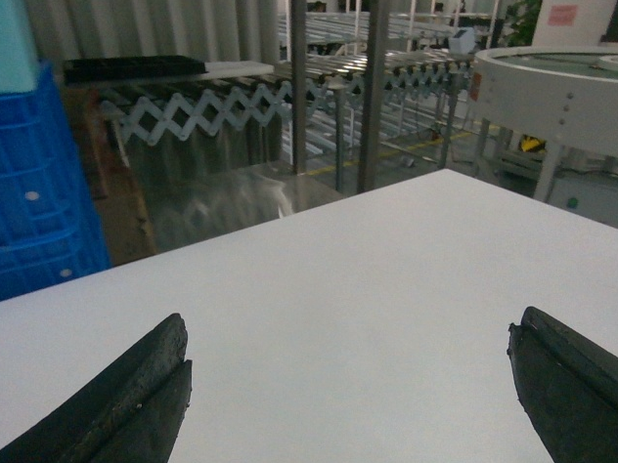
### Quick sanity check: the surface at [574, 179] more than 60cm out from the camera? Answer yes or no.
Yes

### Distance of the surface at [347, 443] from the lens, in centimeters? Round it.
32cm

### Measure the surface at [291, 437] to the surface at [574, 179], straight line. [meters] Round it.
1.61m

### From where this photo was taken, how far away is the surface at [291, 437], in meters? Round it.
0.33m

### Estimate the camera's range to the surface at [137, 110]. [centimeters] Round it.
115cm

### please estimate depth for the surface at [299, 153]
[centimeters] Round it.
140cm

